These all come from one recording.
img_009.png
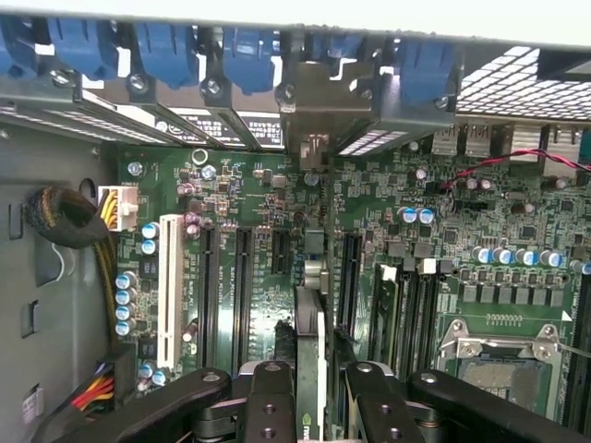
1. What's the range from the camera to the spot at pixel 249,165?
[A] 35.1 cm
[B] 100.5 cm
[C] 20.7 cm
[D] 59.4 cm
[C] 20.7 cm
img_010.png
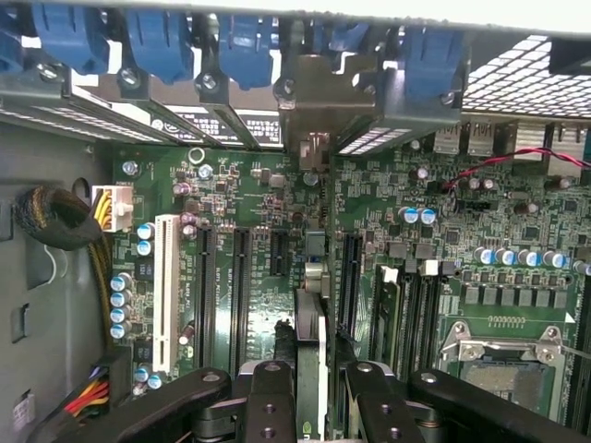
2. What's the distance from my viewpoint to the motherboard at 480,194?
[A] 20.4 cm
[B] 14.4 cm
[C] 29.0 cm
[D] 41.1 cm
[A] 20.4 cm
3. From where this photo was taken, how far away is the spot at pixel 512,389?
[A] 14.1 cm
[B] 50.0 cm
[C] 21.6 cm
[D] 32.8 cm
[C] 21.6 cm
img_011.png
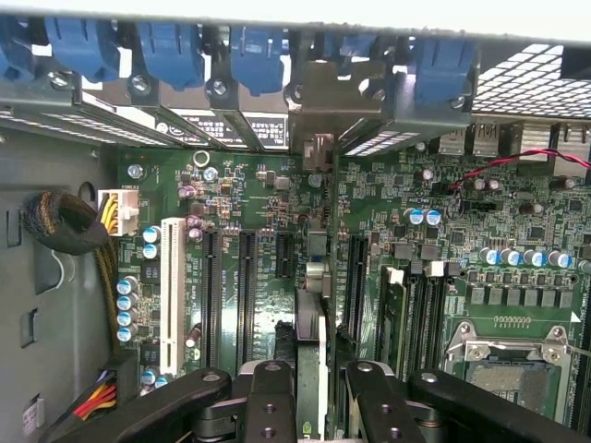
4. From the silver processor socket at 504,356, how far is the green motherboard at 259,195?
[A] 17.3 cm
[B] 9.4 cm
[A] 17.3 cm
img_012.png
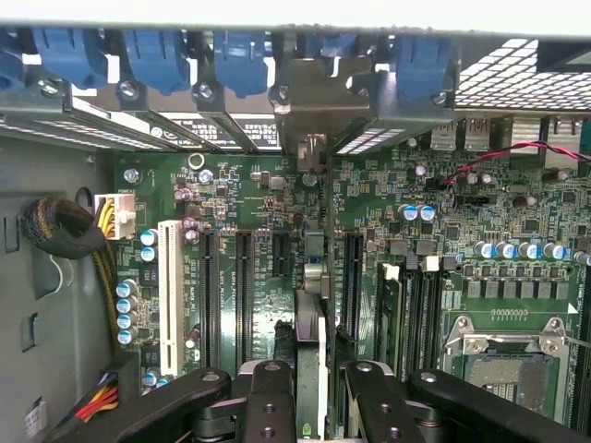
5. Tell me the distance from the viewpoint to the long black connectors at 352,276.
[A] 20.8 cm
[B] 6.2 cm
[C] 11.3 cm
[A] 20.8 cm
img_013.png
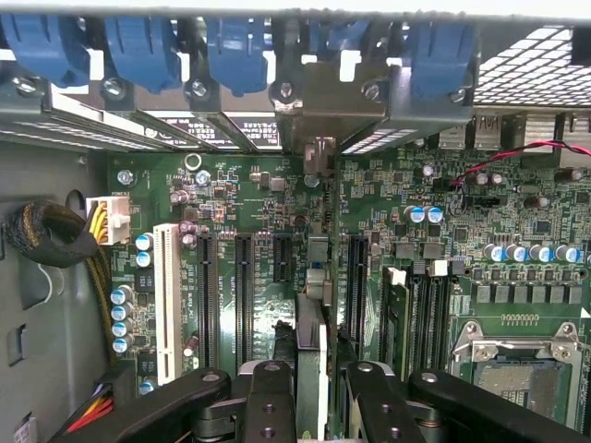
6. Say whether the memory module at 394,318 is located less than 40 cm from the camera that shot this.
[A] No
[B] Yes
[B] Yes
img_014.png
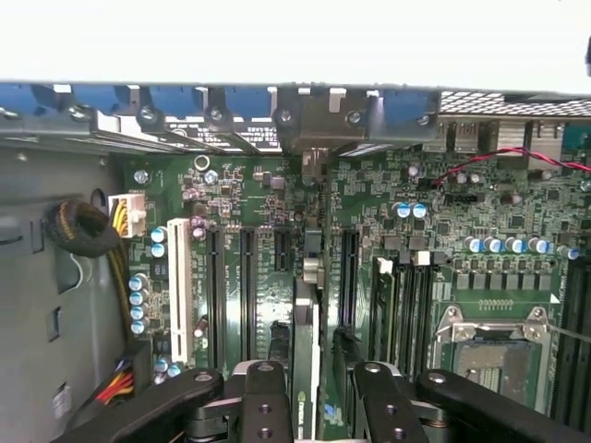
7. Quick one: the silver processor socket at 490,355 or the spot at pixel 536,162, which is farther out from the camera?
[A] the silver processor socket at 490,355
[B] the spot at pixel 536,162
[A] the silver processor socket at 490,355
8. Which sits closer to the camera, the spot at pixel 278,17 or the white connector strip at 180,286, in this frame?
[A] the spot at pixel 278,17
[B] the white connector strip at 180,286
[A] the spot at pixel 278,17
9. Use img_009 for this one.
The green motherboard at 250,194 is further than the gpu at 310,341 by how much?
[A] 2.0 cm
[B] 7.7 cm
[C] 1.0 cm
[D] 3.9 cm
[B] 7.7 cm
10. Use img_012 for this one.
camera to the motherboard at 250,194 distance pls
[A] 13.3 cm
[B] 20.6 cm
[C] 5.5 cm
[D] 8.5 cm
[B] 20.6 cm
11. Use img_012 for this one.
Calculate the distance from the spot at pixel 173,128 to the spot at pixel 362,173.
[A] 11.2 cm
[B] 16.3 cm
[A] 11.2 cm
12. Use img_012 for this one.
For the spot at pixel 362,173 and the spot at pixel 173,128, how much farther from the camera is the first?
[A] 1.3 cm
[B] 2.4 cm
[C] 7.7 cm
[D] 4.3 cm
[C] 7.7 cm
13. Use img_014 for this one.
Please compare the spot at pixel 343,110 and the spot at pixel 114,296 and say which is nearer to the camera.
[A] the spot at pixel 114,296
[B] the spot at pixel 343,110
[B] the spot at pixel 343,110
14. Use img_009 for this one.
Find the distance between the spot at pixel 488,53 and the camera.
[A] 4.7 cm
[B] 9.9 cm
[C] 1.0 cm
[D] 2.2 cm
[B] 9.9 cm
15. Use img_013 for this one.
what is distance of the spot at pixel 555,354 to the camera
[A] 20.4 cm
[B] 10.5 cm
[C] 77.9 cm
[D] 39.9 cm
[A] 20.4 cm
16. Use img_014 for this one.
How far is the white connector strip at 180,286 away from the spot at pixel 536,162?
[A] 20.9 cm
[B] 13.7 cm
[A] 20.9 cm
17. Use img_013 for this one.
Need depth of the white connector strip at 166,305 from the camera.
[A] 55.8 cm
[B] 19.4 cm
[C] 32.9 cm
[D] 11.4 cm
[B] 19.4 cm
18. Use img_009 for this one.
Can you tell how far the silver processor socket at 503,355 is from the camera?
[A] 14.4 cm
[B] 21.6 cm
[B] 21.6 cm
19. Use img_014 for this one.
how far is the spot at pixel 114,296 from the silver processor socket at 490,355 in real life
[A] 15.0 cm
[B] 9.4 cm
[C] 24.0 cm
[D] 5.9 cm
[C] 24.0 cm
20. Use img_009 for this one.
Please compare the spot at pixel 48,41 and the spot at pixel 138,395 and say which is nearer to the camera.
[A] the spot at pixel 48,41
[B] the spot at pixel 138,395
[A] the spot at pixel 48,41
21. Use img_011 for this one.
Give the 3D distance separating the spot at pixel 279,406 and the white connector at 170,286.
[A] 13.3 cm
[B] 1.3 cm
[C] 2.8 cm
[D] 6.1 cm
[A] 13.3 cm
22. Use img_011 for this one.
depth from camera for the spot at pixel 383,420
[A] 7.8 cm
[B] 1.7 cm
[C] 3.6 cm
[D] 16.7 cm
[A] 7.8 cm
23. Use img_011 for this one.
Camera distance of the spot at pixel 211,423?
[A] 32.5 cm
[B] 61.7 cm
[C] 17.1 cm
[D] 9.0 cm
[D] 9.0 cm
